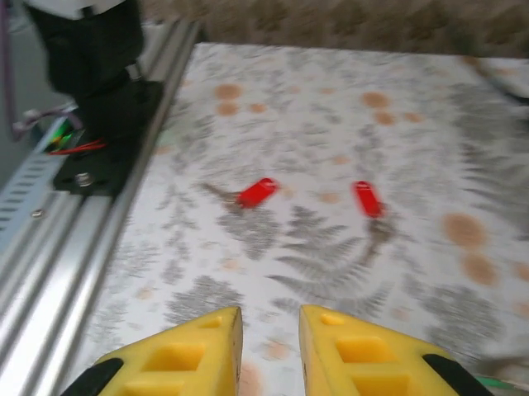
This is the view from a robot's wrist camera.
Is the red key located at <265, 187> beyond where the jaws end up after a 60 centimeters advance along their pointing direction?
no

